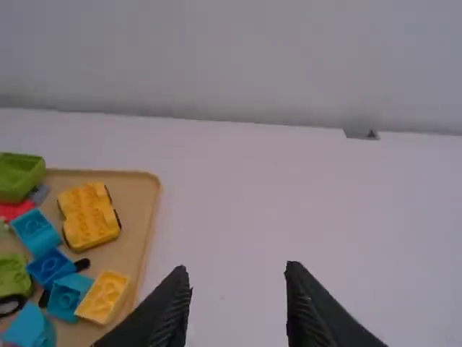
Whether the adjacent blue block is to the gripper's right.
A) No B) Yes
A) No
Give me the depth of the adjacent blue block.
A) 0.33 m B) 0.15 m C) 0.07 m D) 0.71 m
A) 0.33 m
